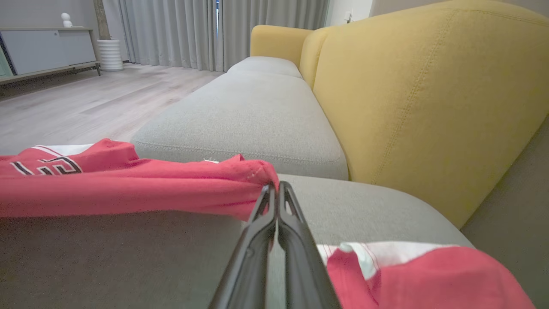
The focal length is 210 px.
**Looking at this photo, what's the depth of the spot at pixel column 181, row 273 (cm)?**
17.9 centimeters

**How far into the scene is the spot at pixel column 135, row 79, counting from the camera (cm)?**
236.3 centimeters

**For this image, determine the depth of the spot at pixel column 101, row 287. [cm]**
16.0 centimeters

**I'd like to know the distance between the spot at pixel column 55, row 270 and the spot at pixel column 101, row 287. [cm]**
4.7 centimeters

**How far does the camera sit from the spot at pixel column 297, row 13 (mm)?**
2863 millimeters

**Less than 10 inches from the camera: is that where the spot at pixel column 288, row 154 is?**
Nope

